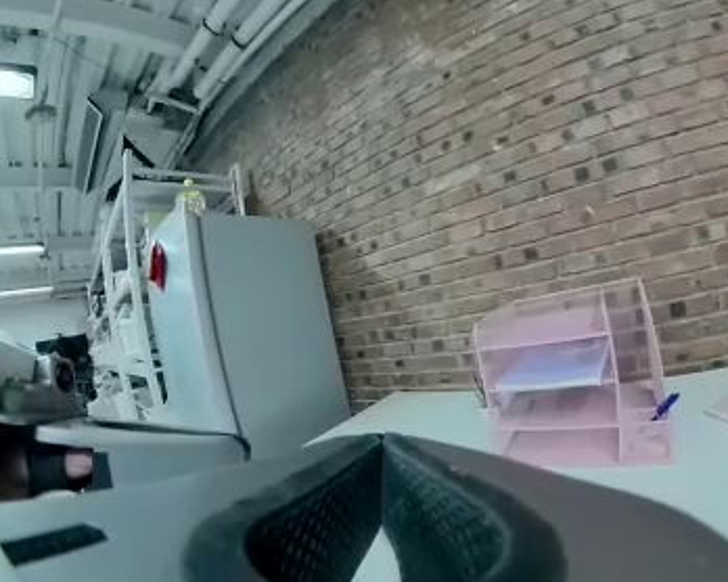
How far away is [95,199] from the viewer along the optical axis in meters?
2.472

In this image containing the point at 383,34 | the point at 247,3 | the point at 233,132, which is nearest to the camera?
the point at 383,34

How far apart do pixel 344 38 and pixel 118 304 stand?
1884 mm

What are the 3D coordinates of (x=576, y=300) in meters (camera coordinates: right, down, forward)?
(0.574, 0.028, 0.751)

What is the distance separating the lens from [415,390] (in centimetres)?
113.6

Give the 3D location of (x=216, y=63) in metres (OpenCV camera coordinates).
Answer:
(-0.795, -1.189, 1.371)

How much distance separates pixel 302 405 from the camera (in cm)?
109.3

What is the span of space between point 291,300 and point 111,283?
4.850ft

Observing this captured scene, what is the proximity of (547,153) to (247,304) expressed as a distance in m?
1.020

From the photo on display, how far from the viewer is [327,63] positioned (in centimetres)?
124.3

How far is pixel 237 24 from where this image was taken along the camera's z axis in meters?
1.269

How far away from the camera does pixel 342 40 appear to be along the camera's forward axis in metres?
1.175

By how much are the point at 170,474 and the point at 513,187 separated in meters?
0.968

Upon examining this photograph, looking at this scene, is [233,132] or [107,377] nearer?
[233,132]

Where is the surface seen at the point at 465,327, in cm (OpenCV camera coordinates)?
(32.8, 12.0, 98.6)

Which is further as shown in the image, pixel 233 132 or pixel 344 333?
pixel 233 132

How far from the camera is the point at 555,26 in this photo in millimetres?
666

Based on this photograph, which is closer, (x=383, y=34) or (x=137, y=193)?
(x=383, y=34)

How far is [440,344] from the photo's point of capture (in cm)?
105.0

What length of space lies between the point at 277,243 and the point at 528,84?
988mm

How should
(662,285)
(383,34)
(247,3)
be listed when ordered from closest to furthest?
(662,285)
(383,34)
(247,3)

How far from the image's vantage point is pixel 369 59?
43.24 inches

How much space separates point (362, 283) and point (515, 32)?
1.032 m
